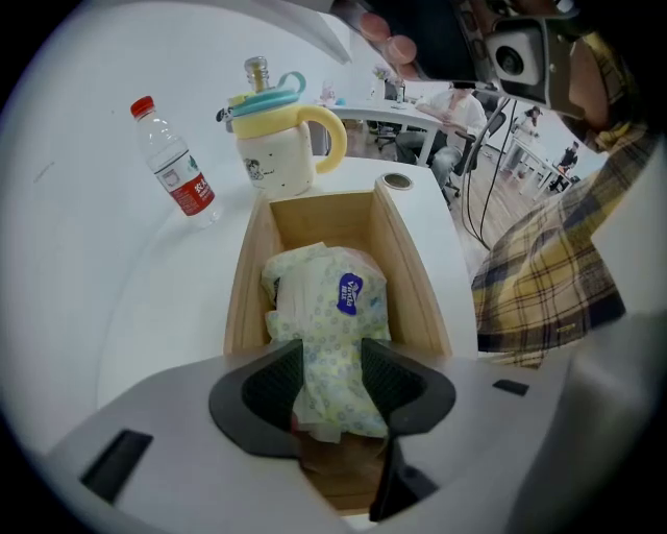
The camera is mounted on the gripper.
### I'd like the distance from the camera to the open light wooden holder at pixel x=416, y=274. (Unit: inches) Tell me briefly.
Around 3.5 inches.

